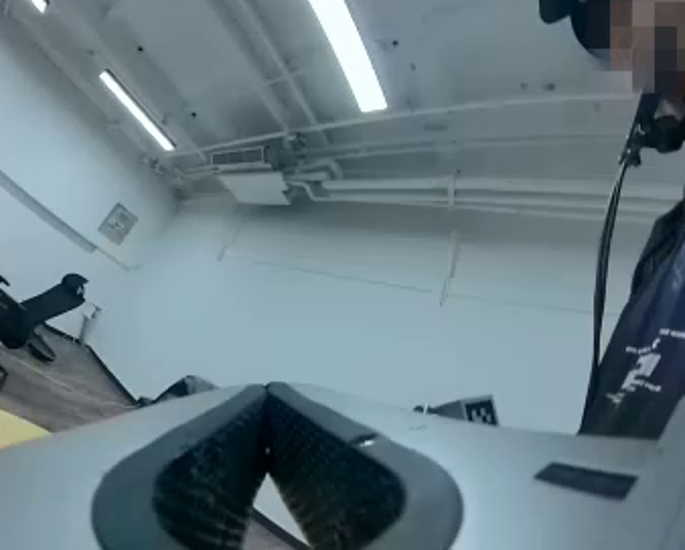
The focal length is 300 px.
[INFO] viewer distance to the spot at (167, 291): 4.34 m
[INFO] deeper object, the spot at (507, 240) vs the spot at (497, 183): the spot at (507, 240)
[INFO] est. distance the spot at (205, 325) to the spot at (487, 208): 3.51 m
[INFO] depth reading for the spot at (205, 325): 3.74 m
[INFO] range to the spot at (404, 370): 2.78 m
